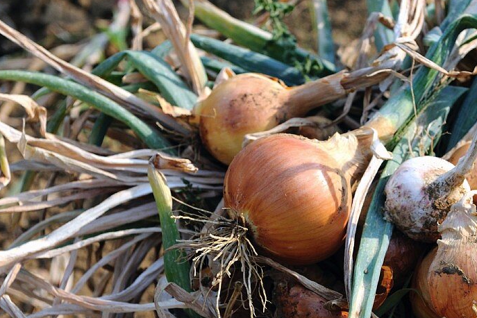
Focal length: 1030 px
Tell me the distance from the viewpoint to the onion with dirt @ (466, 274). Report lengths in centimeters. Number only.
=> 62.4
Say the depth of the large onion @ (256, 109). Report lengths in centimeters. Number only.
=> 71.7
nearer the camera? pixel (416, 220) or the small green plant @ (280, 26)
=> pixel (416, 220)
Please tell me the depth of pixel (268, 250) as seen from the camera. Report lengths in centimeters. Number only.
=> 65.8
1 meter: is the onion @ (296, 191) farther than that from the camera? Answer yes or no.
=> No
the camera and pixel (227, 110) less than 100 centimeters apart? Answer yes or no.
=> Yes
